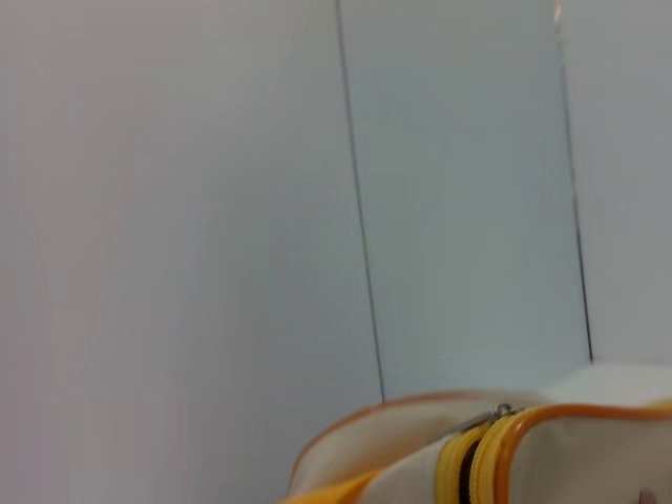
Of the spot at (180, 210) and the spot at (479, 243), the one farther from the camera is the spot at (479, 243).
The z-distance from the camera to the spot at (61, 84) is 364 mm.
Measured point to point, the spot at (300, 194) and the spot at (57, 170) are 177 mm apart.
